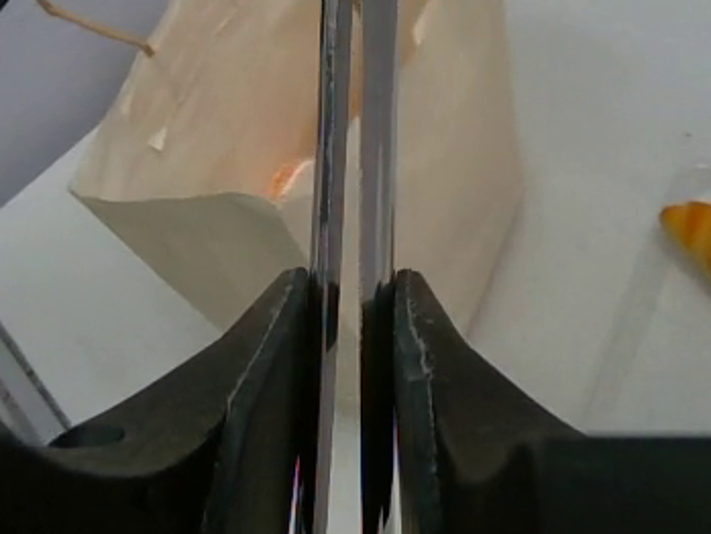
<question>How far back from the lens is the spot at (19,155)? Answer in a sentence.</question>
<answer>From the lens, the spot at (19,155) is about 88.1 centimetres away.</answer>
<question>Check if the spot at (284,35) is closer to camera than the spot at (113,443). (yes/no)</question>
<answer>No</answer>
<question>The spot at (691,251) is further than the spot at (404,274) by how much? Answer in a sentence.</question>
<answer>With the spot at (404,274) set to zero depth, the spot at (691,251) sits at 43.5 centimetres.</answer>
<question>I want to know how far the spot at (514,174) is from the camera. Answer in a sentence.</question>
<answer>The spot at (514,174) is at a depth of 60.7 centimetres.</answer>
